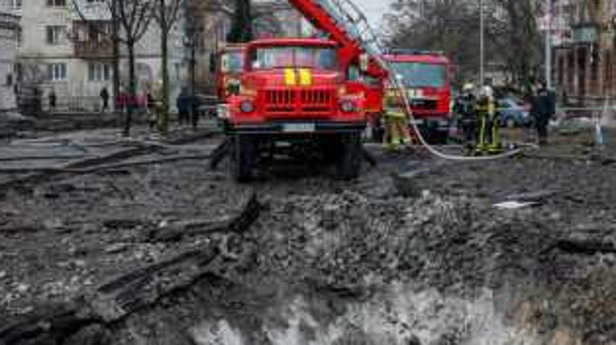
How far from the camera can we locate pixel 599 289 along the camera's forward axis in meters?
8.14

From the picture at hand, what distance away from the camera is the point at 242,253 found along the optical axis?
9305 millimetres

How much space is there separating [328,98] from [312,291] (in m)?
7.38

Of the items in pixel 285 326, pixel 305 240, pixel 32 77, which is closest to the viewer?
pixel 285 326

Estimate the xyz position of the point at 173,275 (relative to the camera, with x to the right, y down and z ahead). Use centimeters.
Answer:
(-109, 84, 829)

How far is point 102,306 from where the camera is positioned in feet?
23.1

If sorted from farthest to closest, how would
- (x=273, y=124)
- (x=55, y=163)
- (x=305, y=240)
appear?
(x=55, y=163) → (x=273, y=124) → (x=305, y=240)

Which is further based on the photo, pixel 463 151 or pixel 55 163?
pixel 463 151

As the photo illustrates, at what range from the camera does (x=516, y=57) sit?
210 ft

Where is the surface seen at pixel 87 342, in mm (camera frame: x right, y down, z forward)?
(-1410, 1092, 6571)

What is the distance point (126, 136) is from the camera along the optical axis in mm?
28950

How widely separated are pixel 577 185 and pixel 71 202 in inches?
283

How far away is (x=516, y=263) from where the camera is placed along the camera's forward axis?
29.4 ft

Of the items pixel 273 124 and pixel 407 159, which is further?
pixel 407 159

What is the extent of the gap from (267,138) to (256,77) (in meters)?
0.99

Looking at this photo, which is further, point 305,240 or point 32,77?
point 32,77

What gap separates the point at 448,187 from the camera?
14.9m

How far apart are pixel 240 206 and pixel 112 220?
6.13ft

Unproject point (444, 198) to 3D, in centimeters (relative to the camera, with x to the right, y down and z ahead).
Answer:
(168, 33, 1220)

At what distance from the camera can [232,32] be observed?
3856 cm

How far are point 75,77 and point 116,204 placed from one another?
195ft

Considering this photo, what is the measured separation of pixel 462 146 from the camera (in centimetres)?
2566

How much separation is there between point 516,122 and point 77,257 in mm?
30658
